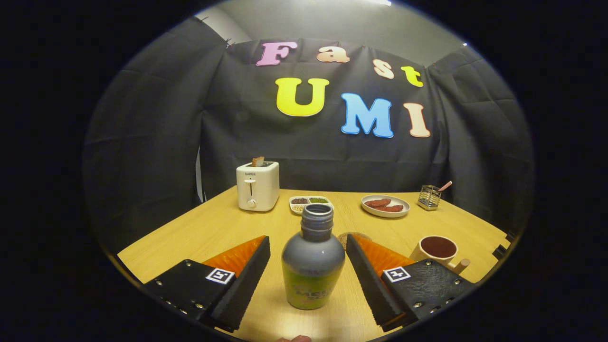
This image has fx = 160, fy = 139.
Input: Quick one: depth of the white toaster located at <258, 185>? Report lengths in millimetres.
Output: Approximately 454 mm.
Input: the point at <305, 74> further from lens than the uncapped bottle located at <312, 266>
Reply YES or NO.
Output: YES.
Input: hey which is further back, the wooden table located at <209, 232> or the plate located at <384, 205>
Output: The plate.
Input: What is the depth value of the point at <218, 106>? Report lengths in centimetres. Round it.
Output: Approximately 72 cm.
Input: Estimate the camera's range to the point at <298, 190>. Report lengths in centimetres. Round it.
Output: Approximately 82 cm.
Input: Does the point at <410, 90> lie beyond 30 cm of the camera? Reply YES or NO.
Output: YES.
